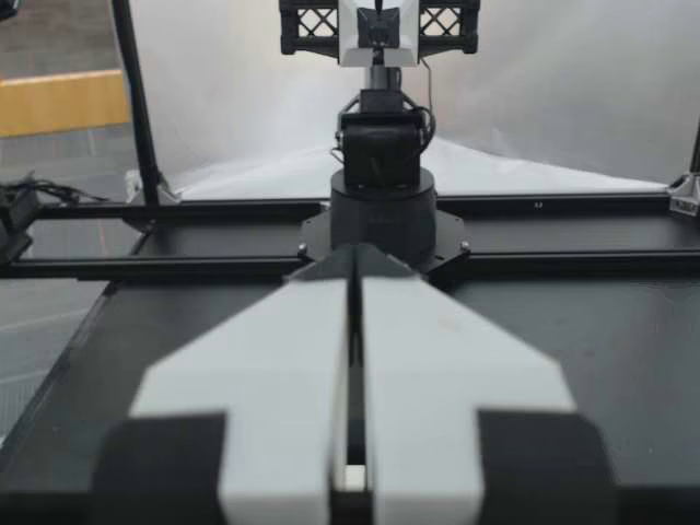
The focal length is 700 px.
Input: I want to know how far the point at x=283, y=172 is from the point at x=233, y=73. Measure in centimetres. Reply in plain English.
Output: Roughly 17.8 centimeters in a straight line.
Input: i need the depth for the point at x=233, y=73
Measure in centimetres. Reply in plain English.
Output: About 113.3 centimeters from the camera.
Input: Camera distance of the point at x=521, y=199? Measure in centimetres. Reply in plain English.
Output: 94.8 centimeters.
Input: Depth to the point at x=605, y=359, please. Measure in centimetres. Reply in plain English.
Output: 63.1 centimeters from the camera.
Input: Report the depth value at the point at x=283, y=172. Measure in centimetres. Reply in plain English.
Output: 114.9 centimeters from the camera.
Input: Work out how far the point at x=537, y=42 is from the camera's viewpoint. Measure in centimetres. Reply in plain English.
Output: It's roughly 117.9 centimeters from the lens.
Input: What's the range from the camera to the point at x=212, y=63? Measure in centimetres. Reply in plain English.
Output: Roughly 111.7 centimeters.
